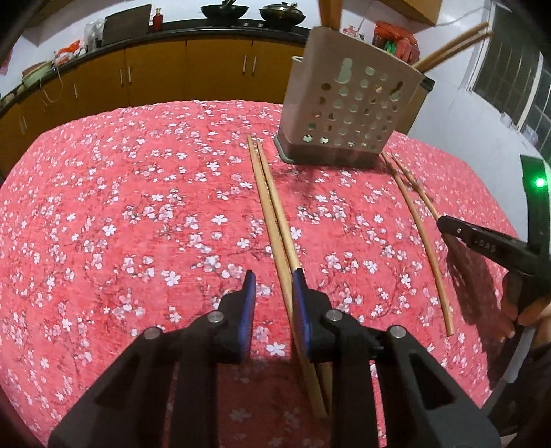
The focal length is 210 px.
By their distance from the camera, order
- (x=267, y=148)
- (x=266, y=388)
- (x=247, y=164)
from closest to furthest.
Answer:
(x=266, y=388) → (x=247, y=164) → (x=267, y=148)

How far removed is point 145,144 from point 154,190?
0.287 ft

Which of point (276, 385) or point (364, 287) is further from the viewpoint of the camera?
point (364, 287)

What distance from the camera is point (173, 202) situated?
0.16m

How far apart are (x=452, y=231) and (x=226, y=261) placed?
246 millimetres

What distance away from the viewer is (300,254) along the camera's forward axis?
0.497 ft

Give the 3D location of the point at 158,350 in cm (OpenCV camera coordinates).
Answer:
(-4.1, 4.4, 5.7)

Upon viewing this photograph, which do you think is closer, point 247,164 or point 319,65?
point 319,65

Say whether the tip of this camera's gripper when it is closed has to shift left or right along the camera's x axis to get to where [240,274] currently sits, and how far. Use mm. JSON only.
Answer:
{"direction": "left", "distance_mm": 22}

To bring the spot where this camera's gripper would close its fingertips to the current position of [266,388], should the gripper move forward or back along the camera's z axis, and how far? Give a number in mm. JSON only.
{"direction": "back", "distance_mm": 39}

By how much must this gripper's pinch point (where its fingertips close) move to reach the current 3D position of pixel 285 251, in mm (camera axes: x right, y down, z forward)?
(8, -16, 20)

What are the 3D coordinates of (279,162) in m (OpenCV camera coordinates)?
(0.005, -0.065, 0.217)

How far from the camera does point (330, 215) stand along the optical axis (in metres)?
0.18

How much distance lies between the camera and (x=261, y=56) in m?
0.96

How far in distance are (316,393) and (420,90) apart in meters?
2.12

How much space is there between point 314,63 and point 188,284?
0.625 ft

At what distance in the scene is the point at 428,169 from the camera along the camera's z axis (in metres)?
0.32

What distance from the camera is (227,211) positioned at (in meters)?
0.16

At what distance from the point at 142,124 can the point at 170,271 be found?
0.754 ft

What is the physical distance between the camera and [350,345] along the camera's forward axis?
0.200 ft

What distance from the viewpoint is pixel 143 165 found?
0.594 feet

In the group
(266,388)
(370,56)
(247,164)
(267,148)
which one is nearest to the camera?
(266,388)

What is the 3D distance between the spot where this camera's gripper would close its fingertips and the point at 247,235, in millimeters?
41

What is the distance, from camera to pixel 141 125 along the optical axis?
0.23 metres

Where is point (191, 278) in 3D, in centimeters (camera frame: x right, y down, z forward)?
(-5.3, 3.4, 12.5)

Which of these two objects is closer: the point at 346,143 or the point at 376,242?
the point at 376,242

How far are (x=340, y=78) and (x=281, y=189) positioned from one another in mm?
118
